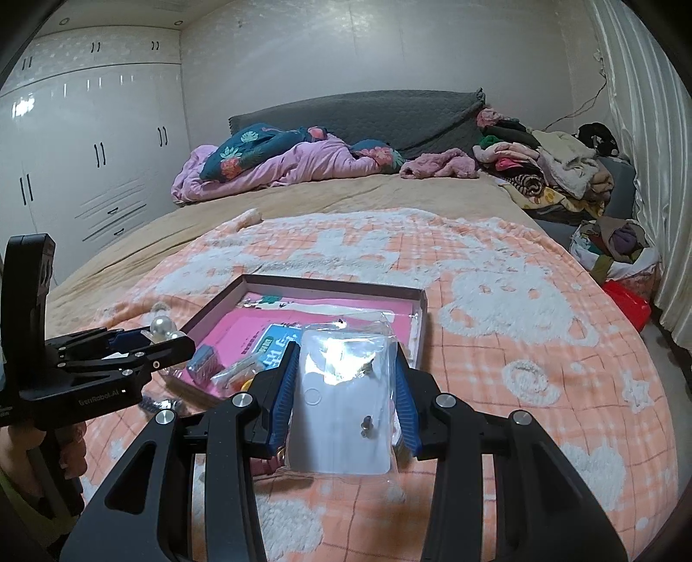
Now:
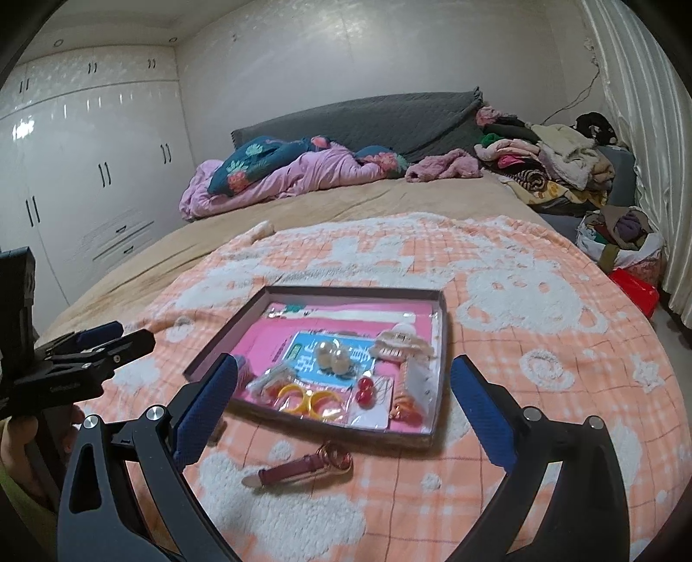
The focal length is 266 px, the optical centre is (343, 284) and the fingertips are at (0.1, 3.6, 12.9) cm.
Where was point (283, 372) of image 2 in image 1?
[251, 365]
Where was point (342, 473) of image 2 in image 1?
[302, 478]
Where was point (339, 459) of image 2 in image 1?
[299, 462]
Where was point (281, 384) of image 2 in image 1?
[246, 379]
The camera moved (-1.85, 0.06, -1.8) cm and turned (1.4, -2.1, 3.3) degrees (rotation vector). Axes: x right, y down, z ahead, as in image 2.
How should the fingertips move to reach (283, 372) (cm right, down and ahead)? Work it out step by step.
In image 1: (251, 365)
Lens distortion: too large to triangulate
Depth ≈ 29.8 cm
Right of the camera ≈ -7.1 cm
Down from the camera ≈ 10.4 cm
Offset = (right, down, depth) - fingertips = (-7.1, 10.4, 29.8) - (0.1, 3.6, 12.9) = (-7.2, 6.8, 16.9) cm
Between the fingers? no
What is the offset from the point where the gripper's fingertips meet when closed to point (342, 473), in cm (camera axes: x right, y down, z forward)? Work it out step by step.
In image 1: (302, 478)
Lens distortion: too large to triangulate
Depth ≈ 19.1 cm
Right of the camera ≈ -0.1 cm
Down from the camera ≈ 16.7 cm
Offset = (right, down, depth) - fingertips = (-0.1, 16.7, 19.1) - (0.1, 3.6, 12.9) = (-0.2, 13.1, 6.2) cm
Between the fingers? no
